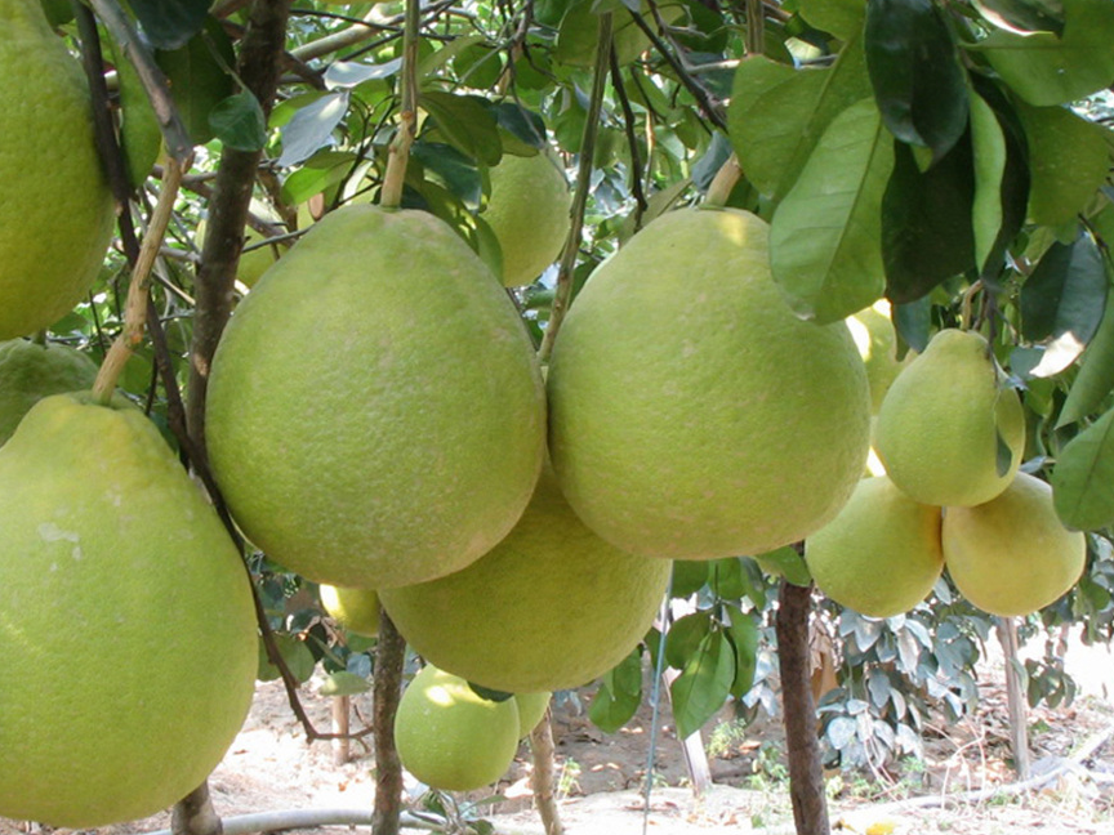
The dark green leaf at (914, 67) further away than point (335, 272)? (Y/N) N.
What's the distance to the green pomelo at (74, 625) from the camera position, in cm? It's 80.1cm away.
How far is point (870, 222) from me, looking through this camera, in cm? Its depth is about 83.9cm.
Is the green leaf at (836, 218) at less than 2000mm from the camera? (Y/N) Y.
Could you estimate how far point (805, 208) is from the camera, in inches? I'd say 33.2in.
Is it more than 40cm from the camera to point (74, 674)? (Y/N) Y.
